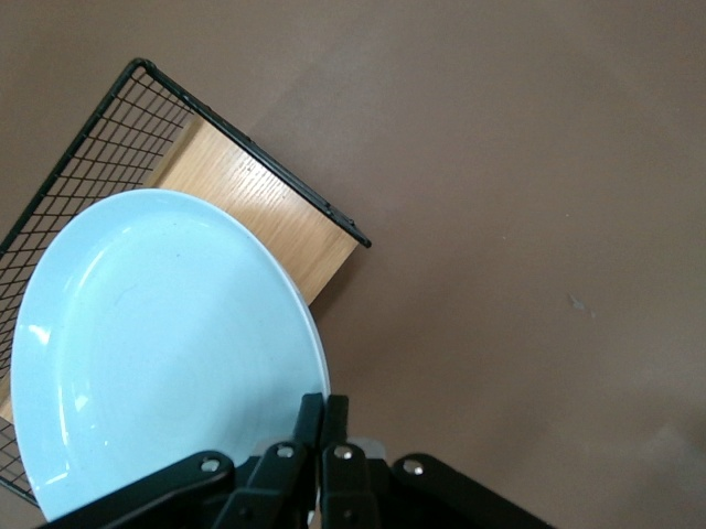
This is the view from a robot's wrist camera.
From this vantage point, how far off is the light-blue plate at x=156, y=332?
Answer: 19.0 centimetres
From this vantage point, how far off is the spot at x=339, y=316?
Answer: 50.4 centimetres
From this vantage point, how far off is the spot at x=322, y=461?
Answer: 11.3 centimetres
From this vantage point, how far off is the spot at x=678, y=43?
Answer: 46.7 centimetres
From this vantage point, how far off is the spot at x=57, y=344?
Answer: 19.7 centimetres
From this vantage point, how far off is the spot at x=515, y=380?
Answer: 52.3 centimetres
